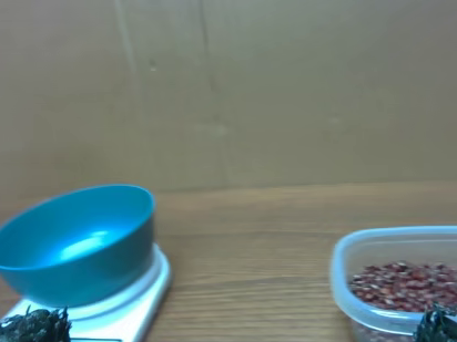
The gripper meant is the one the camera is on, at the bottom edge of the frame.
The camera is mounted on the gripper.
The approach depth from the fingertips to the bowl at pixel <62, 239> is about 30 cm.
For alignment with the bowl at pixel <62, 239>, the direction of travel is left.
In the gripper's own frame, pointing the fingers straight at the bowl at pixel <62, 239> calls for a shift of 22 cm to the left and 16 cm down.
